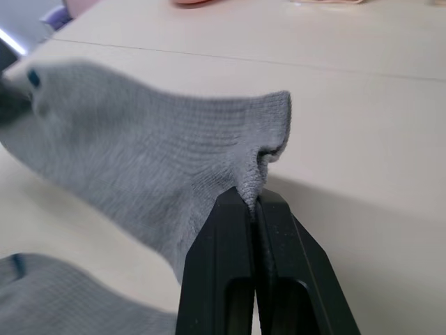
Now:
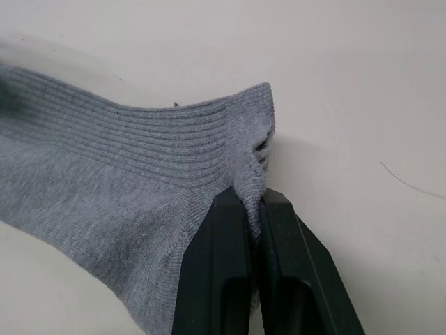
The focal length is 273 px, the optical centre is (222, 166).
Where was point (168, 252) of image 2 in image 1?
moved
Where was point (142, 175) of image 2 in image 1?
moved
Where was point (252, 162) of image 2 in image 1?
moved
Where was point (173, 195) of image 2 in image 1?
moved
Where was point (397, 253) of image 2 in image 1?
out of view
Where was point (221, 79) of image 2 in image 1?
hidden
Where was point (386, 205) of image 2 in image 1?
out of view
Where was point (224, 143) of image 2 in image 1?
moved
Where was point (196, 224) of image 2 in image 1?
moved
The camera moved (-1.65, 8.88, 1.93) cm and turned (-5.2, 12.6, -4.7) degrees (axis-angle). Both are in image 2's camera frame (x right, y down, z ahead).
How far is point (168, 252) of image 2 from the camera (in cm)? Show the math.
Same point in image 1: it moved, so can't triangulate
Estimated depth ≈ 8.7 cm
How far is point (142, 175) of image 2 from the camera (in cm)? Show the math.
Same point in image 1: it moved, so can't triangulate
Estimated depth ≈ 11.4 cm
